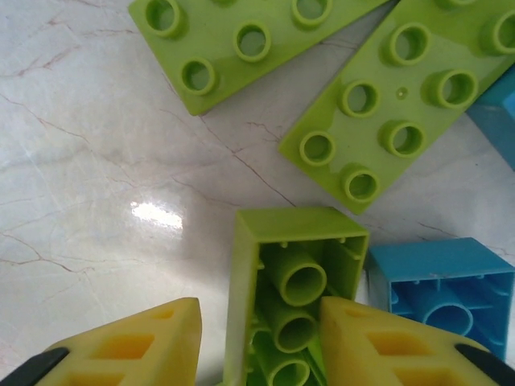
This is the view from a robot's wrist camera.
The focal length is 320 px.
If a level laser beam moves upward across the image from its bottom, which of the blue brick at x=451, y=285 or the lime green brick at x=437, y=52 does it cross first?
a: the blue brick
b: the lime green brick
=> a
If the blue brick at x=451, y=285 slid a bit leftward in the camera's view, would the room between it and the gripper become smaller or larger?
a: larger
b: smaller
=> b
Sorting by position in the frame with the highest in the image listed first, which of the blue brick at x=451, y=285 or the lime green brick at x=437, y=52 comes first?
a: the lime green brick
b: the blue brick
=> a
